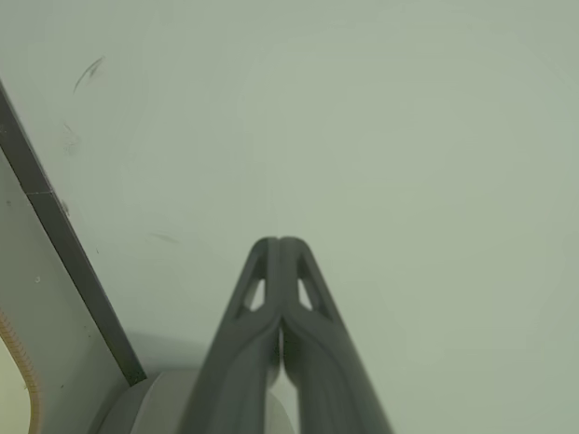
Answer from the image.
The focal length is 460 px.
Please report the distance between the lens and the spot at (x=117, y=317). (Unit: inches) Approximately 31.8 inches.
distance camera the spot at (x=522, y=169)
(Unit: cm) Approximately 54.9 centimetres.
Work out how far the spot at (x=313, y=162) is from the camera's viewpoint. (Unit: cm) Approximately 58.3 centimetres.
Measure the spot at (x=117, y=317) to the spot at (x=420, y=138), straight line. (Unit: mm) Approximately 589 millimetres.
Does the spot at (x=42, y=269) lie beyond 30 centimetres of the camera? Yep.
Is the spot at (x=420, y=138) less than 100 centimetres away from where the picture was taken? Yep.
